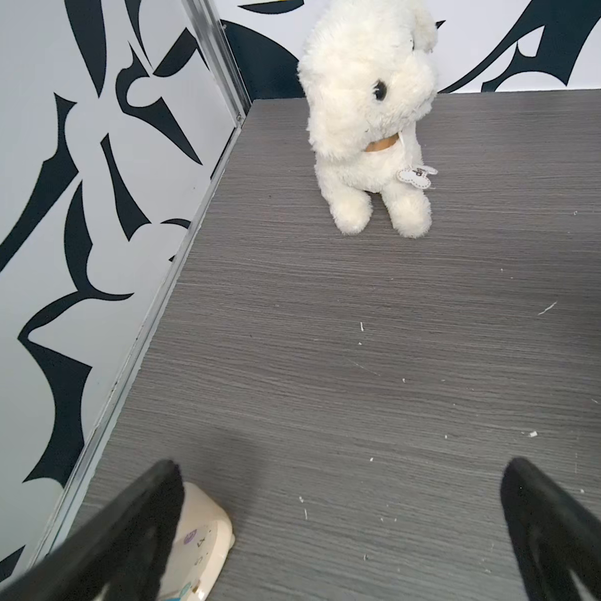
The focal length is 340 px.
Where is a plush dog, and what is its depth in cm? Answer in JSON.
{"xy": [367, 71], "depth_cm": 25.4}
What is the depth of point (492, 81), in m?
0.526
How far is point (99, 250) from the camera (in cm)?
39.9
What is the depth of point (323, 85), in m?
0.260
